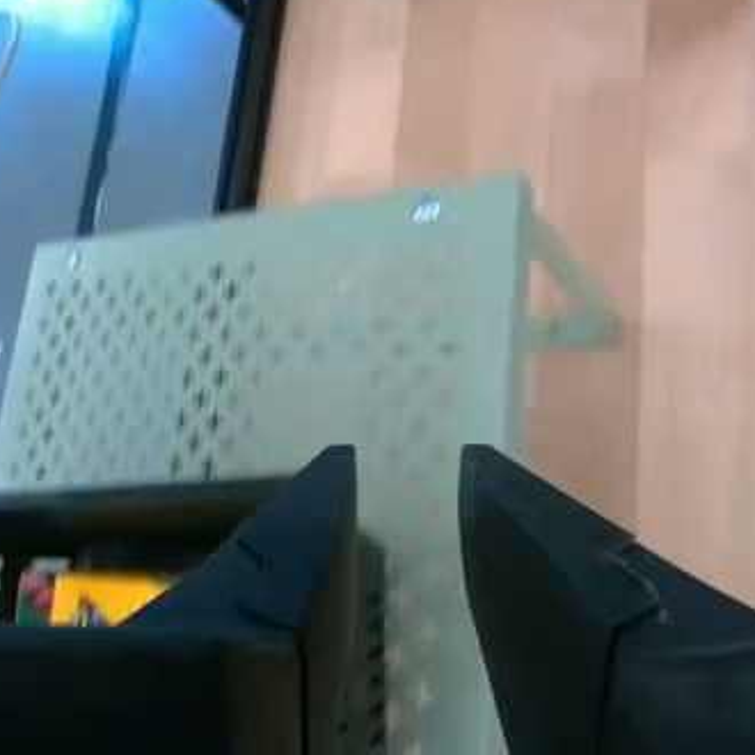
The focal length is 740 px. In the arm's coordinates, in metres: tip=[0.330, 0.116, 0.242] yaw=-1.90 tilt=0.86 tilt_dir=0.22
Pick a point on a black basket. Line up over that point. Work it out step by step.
Black basket: pixel (92, 561)
Where the gripper would land: (669, 571)
Error right in the image ≈ -0.151 m
Error up in the image ≈ -0.001 m
Image right, in the arm's axes = (cos(yaw), sin(yaw)) = (cos(-1.90), sin(-1.90)) = (-0.323, -0.946)
Image up, in the arm's axes = (-sin(yaw), cos(yaw)) = (0.946, -0.323)
Move = error right × image right + error up × image up = -0.151 × (-0.323, -0.946) + (-0.001) × (0.946, -0.323) = (0.048, 0.143) m
Target = tip + move = (0.330, 0.116) + (0.048, 0.143) = (0.378, 0.259) m
Distance to move = √(0.048² + 0.143²) = 0.151 m
Lined up to begin with (within 0.02 m)? 0.151 ≥ 0.02, so no
